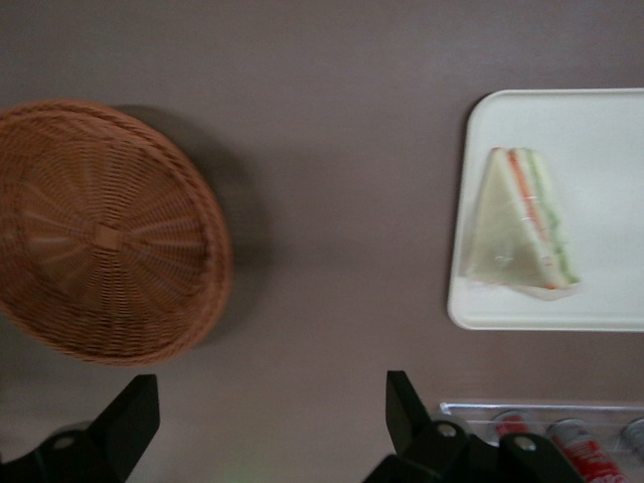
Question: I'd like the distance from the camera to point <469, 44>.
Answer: Roughly 369mm

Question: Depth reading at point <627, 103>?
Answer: Roughly 379mm

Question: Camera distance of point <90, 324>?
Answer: Roughly 469mm

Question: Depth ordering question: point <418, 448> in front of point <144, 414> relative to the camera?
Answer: Yes

